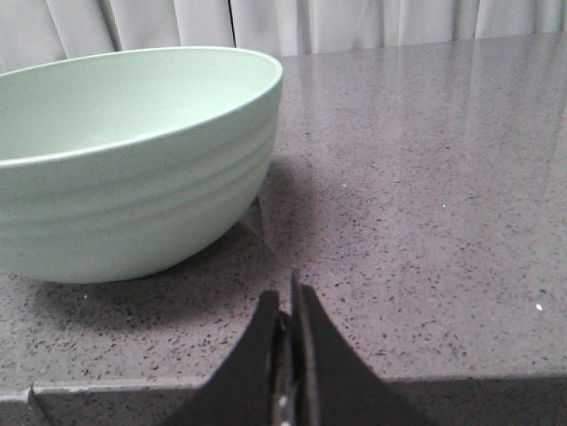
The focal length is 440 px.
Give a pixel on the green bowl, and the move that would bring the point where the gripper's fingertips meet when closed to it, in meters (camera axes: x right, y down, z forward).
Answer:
(134, 169), offset (-0.056, -0.044, 0.043)

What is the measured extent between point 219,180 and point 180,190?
0.02 m

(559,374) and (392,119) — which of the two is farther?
(392,119)

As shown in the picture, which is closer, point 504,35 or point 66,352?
point 66,352

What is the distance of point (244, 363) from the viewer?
7.9 cm

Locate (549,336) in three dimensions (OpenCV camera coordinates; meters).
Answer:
(0.113, 0.056, 0.184)

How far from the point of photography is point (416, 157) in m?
0.35

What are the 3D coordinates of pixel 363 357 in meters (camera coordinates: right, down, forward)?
(0.035, 0.065, 0.184)

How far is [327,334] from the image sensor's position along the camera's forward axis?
8.8cm

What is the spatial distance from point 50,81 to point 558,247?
0.33 meters

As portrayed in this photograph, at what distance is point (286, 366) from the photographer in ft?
0.31

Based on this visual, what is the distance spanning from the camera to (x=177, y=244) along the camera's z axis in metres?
0.20

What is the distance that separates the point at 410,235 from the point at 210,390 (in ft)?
0.67

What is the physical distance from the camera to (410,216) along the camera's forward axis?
27.4 cm

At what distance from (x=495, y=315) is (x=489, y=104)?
30.3 cm

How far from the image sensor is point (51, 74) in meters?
0.30

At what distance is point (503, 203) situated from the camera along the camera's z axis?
0.28 meters
